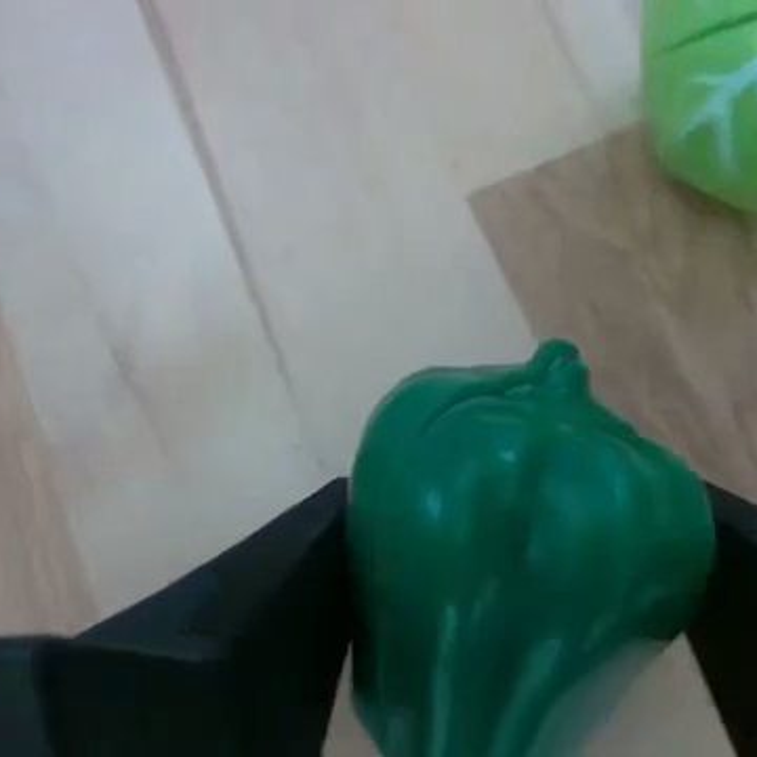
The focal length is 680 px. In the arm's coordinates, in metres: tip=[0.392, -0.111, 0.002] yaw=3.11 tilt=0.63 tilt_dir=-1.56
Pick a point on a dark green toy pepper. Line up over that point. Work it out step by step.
Dark green toy pepper: pixel (522, 549)
Going straight down, the gripper lands at: (506, 504)
Gap right in the picture ~ 0.000 m
Gap up in the picture ~ -0.009 m
Picture right, in the arm's axes = (cos(yaw), sin(yaw)) = (cos(3.11), sin(3.11)) = (-1.000, 0.032)
Picture up, in the arm's axes = (-sin(yaw), cos(yaw)) = (-0.032, -1.000)
Move = gap right * picture right + gap up * picture up = 0.000 * (-1.000, 0.032) + (-0.009) * (-0.032, -1.000) = (0.000, 0.009) m
Goal = tip + move = (0.392, -0.111) + (0.000, 0.009) = (0.392, -0.102) m
Length of the move = sqrt(0.000**2 + 0.009**2) = 0.009 m
Already lined up (within 0.02 m)? 0.009 < 0.02, so yes
